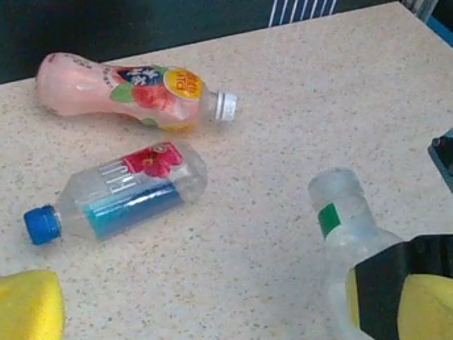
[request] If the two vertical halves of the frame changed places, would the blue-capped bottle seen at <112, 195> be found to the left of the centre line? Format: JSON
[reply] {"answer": "no"}
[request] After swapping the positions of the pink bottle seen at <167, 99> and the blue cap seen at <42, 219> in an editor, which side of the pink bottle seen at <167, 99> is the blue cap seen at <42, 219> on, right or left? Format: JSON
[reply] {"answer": "right"}
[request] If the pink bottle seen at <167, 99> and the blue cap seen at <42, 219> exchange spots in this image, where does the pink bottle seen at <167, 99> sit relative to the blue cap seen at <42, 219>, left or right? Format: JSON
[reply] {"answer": "left"}
